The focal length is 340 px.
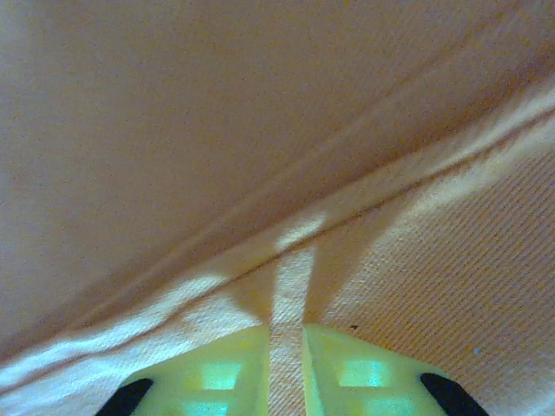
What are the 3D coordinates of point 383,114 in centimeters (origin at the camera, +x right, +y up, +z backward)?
(2.1, 1.9, -7.0)

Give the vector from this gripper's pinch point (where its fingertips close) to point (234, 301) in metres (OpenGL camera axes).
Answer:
(-0.014, 0.011, -0.001)

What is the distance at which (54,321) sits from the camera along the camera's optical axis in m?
0.106

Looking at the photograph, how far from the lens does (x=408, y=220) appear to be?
7.9cm

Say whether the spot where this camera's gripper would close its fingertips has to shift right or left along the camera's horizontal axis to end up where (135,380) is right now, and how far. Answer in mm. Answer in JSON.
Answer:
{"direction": "left", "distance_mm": 29}

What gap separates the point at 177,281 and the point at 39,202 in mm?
41

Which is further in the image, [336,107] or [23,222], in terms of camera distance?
[23,222]

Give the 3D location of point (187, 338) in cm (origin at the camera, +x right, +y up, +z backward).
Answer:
(-2.7, -3.9, -10.0)

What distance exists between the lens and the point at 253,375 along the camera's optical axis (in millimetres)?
64

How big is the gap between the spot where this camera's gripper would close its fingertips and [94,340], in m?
0.061

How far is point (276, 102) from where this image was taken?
71 millimetres

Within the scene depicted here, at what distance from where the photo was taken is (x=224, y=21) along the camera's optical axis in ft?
0.215

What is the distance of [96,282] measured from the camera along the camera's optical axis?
9.7 cm

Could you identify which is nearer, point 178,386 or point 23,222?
point 178,386

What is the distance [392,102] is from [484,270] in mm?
48

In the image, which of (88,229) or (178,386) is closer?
(178,386)

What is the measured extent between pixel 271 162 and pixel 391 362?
0.162 ft

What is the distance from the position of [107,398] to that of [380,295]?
97 mm

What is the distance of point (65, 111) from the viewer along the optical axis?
77mm

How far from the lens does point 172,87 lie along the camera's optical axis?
72 mm

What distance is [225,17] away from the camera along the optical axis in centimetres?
6.5

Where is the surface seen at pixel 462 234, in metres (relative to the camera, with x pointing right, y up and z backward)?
(0.043, -0.006, -0.079)

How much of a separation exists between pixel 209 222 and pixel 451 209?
2.26 inches

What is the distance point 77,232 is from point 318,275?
0.066m
